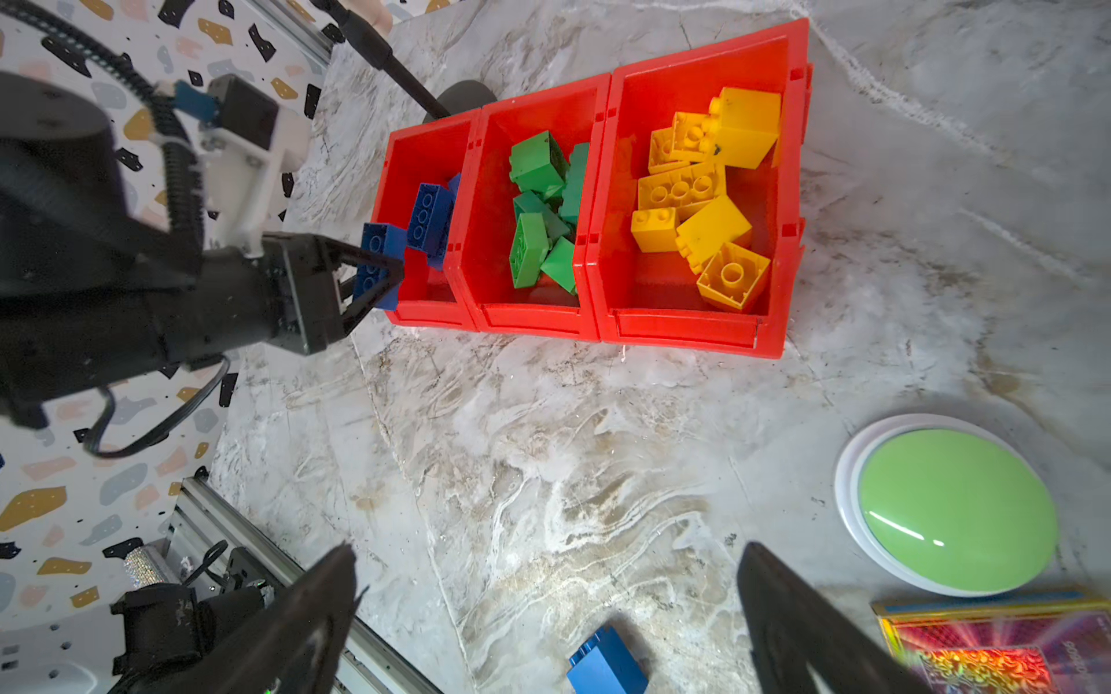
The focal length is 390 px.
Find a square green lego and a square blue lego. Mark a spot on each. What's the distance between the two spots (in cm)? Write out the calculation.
Square green lego: at (530, 239), depth ~ 31.2 cm
Square blue lego: at (603, 666), depth ~ 25.5 cm
Difference across the image ~ 28.1 cm
Depth difference = 31.2 - 25.5 = 5.7 cm
Total distance = sqrt(difference across the image**2 + depth difference**2) = sqrt(28.1**2 + 5.7**2) = 28.7 cm
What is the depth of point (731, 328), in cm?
24.8
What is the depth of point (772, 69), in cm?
24.8
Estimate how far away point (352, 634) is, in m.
0.405
